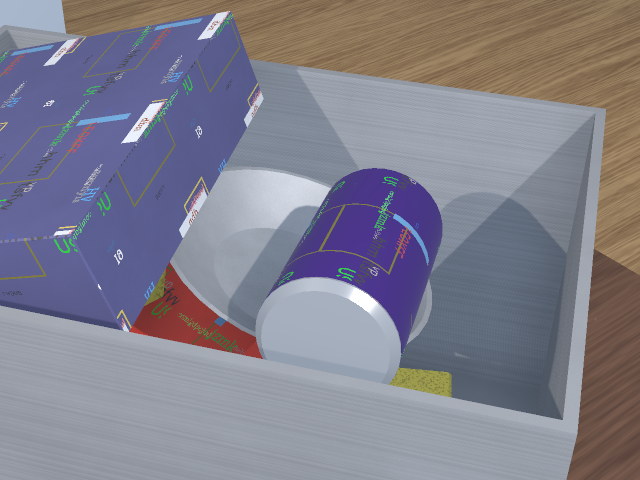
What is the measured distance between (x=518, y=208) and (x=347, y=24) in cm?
266.9

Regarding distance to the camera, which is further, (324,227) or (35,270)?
(324,227)

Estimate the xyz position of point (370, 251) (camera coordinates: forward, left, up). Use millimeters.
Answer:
(447, -23, -5)

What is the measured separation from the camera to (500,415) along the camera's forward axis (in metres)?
0.37

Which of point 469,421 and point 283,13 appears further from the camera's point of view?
point 283,13

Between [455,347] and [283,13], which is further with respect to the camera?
[283,13]

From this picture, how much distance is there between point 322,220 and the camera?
480mm

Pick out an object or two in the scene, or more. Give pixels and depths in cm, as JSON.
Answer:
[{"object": "box", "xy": [113, 160], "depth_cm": 45.3}]

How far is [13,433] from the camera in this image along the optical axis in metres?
0.46

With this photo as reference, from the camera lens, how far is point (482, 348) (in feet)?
2.25

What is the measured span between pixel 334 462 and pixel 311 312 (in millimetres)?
64

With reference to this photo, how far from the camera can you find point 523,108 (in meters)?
0.58

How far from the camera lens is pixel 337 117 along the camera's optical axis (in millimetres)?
612

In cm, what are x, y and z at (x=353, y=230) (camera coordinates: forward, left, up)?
(46.0, -1.5, 0.4)

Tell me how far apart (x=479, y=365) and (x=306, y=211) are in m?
0.19

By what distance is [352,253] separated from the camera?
442 mm

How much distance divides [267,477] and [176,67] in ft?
0.72

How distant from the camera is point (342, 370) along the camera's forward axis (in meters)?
0.44
